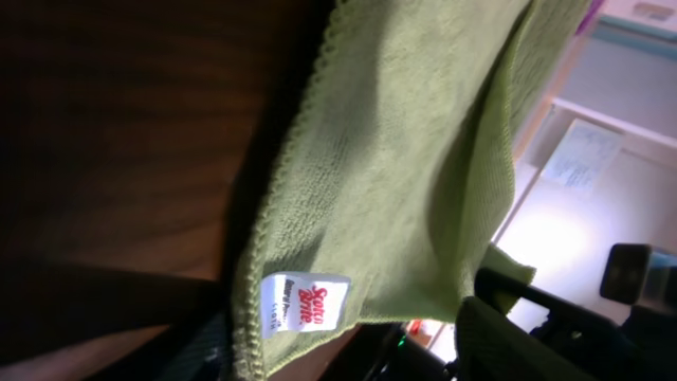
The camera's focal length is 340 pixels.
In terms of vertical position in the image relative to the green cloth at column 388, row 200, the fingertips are further down.
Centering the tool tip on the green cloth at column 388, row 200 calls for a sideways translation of 0.022 m to the right.
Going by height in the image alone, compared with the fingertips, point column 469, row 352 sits lower.
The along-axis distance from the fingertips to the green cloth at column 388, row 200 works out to 0.065 m.
